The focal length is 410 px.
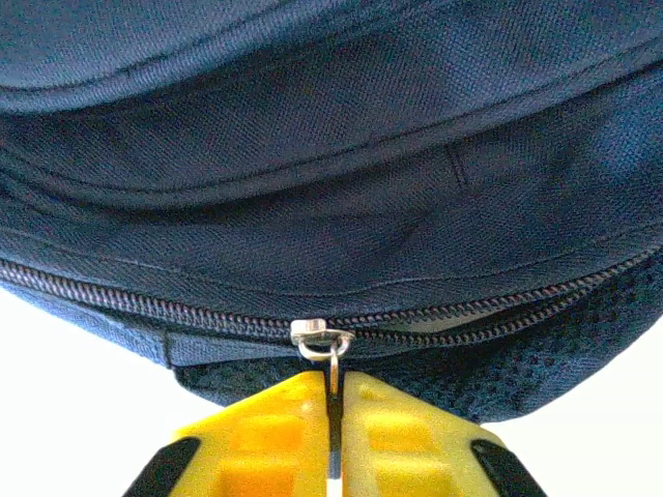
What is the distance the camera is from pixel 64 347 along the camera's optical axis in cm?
15.8

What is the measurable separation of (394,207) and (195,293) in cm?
5.2

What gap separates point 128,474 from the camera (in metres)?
0.165

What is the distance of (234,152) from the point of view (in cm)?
9.4

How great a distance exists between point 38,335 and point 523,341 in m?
0.173

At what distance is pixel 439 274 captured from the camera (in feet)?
0.312

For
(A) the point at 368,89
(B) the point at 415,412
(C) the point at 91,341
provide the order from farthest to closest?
(C) the point at 91,341, (A) the point at 368,89, (B) the point at 415,412

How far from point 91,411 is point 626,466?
0.209 m

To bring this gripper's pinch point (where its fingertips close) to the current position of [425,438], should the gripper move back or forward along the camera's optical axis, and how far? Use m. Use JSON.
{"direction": "back", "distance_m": 0.026}

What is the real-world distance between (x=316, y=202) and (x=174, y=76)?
4.2 centimetres

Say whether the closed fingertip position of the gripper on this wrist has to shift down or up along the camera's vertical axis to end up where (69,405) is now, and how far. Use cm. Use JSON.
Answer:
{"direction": "down", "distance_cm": 2.9}

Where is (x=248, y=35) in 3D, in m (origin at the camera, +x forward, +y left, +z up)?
(0.083, 0.017, 0.044)

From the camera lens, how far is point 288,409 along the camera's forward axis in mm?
74

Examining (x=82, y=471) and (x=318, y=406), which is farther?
(x=82, y=471)

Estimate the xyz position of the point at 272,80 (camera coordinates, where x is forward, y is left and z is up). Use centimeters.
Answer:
(9.3, 1.3, 3.9)

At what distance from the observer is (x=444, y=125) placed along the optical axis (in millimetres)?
94

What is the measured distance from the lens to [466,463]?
0.190 ft

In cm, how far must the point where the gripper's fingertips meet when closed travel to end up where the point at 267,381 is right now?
2.5

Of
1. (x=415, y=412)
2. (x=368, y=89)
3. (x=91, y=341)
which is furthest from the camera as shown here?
(x=91, y=341)

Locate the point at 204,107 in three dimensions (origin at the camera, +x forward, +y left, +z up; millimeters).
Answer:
(94, 29, 33)

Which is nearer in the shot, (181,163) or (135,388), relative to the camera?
(181,163)

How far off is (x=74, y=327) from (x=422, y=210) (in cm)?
14.0

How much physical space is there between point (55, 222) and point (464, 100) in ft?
0.321

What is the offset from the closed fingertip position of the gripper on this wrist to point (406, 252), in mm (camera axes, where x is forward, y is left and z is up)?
(4, -17, 33)

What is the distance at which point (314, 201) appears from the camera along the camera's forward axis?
0.101 m

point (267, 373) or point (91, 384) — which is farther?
point (91, 384)

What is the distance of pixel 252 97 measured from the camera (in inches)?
3.68
